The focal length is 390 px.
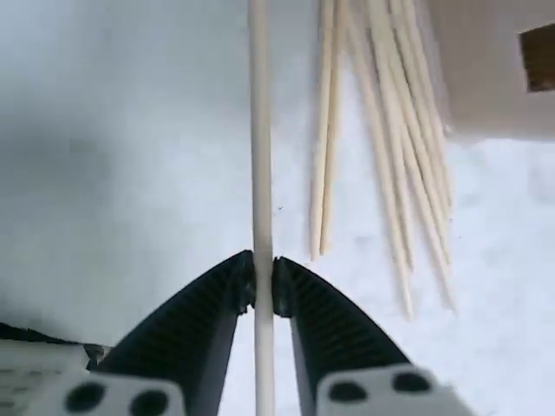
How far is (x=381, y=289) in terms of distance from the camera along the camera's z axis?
218 mm

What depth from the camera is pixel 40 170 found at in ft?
0.57

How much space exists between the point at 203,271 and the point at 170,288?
18 mm

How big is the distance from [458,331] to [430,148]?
0.11 meters

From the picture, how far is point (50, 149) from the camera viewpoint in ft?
0.57

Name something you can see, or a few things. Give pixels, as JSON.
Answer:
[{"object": "single chopstick", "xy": [261, 130]}]

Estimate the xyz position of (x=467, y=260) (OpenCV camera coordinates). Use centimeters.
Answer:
(10.4, 3.0, 22.6)

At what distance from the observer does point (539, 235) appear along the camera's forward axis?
233 millimetres

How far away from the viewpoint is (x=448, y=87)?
0.671 feet

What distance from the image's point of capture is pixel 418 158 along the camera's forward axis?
0.694 feet

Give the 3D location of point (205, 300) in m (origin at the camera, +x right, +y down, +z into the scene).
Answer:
(-0.023, 0.026, 0.109)

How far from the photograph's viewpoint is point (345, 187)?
0.673 feet

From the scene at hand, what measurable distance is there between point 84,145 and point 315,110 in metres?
0.11

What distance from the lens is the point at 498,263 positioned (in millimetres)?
230

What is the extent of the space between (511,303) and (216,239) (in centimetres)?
18.0
